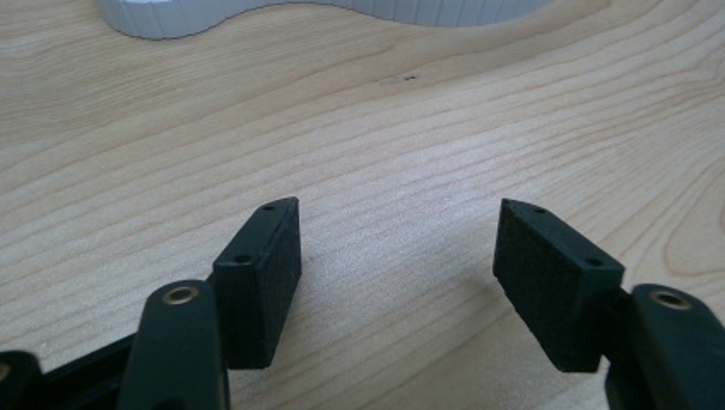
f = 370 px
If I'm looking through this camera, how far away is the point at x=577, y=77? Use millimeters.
approx. 162 mm
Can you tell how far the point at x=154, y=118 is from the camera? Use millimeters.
approx. 134 mm
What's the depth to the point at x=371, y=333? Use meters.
approx. 0.100 m
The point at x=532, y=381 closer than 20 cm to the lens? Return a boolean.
true
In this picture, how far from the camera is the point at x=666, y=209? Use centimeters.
approx. 12.8 cm
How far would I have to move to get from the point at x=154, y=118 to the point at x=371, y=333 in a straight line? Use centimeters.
approx. 10.8 cm
